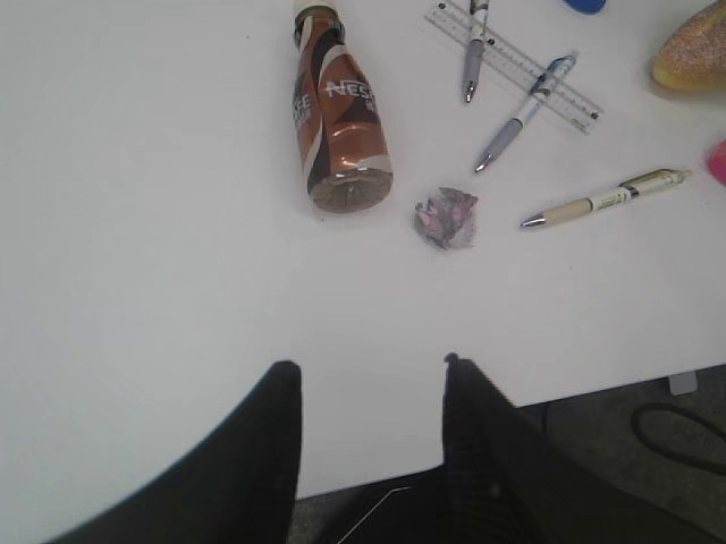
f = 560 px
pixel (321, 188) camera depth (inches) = 13.7
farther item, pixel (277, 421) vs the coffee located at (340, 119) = coffee located at (340, 119)
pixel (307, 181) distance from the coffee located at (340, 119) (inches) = 1.7
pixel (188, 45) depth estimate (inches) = 16.6
